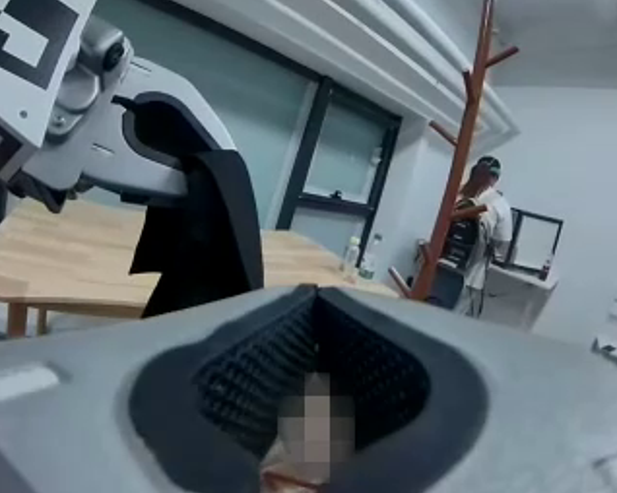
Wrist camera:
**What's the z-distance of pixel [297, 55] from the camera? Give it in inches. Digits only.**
60.7

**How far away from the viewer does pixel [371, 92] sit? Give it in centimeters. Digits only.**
190.4

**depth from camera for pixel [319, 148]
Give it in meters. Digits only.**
2.106

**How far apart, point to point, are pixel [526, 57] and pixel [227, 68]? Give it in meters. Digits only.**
3.137

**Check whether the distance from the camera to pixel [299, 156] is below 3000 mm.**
Yes.

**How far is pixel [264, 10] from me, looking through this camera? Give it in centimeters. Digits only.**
115.5

